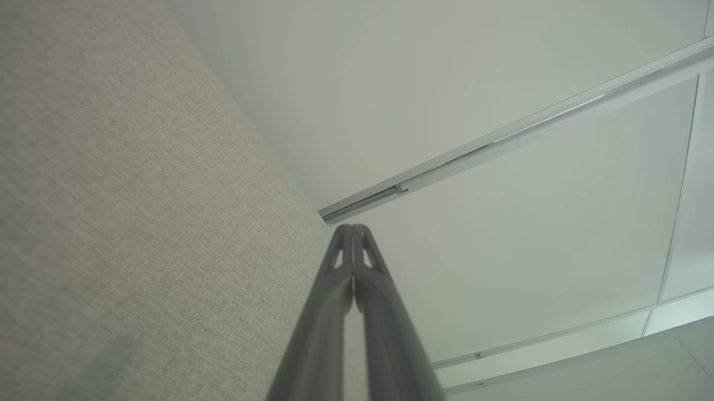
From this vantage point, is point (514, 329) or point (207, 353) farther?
point (514, 329)

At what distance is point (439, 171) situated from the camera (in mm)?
743

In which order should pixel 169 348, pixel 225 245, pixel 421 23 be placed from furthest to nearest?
pixel 421 23 > pixel 225 245 > pixel 169 348

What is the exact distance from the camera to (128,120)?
191 millimetres

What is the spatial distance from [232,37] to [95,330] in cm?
58.9

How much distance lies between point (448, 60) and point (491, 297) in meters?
0.86

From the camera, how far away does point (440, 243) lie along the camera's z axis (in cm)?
88.3

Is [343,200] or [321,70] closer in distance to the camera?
[321,70]

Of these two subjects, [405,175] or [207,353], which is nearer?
[207,353]

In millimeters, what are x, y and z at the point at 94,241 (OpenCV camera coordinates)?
(-141, 16, 143)

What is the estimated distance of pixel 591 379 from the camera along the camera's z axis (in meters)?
1.07

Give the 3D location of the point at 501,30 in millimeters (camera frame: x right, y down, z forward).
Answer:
(300, -377, 550)

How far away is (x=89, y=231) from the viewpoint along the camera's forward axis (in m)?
0.14

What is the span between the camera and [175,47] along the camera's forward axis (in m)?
0.28

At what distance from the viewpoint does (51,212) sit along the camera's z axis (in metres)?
0.13

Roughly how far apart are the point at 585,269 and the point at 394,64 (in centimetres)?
98.5

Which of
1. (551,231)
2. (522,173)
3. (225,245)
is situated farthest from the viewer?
(551,231)

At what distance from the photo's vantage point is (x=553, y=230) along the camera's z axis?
859 millimetres

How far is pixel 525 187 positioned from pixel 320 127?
597 millimetres

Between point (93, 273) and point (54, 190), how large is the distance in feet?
0.16

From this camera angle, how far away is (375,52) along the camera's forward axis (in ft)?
1.86

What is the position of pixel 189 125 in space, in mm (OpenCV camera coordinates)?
(-153, -80, 248)

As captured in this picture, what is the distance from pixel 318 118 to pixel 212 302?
0.53 m
